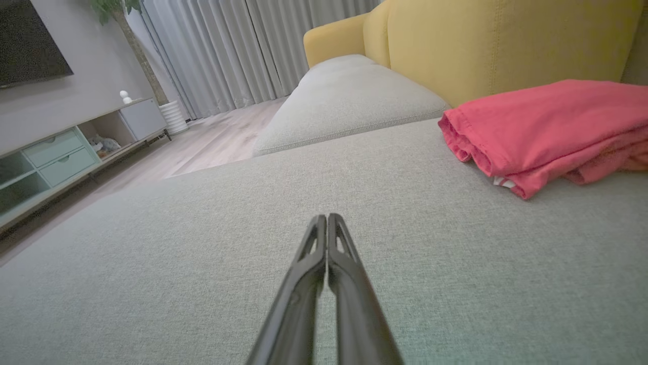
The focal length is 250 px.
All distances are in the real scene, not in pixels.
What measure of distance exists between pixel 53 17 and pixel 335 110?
10.239 feet

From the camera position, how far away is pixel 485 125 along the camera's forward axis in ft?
0.844

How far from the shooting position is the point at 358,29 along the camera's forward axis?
7.737ft

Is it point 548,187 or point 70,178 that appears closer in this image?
point 548,187

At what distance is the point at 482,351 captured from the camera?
0.136 meters

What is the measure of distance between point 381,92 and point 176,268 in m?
0.712

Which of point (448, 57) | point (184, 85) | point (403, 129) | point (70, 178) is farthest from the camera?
point (184, 85)

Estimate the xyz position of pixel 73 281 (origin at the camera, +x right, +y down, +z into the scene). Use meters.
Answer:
(-0.288, 0.090, 0.274)

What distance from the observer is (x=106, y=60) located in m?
2.521

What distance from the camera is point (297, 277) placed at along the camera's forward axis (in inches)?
2.90

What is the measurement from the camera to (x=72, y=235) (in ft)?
1.255

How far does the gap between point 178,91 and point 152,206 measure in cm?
402.8

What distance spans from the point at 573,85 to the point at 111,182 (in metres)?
2.681

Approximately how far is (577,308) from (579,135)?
0.153m

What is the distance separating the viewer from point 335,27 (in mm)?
2399

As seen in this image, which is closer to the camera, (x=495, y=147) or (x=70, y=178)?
(x=495, y=147)

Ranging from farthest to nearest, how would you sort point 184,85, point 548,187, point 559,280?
point 184,85, point 548,187, point 559,280

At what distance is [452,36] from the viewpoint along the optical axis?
0.598m

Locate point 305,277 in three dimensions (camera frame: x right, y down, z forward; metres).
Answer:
(-0.006, 0.022, 0.074)

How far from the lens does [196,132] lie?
115.39 inches

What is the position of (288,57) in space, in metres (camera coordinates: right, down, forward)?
(-0.482, -1.944, 3.306)

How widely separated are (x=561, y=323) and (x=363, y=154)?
263mm

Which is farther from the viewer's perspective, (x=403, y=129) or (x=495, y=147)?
(x=403, y=129)
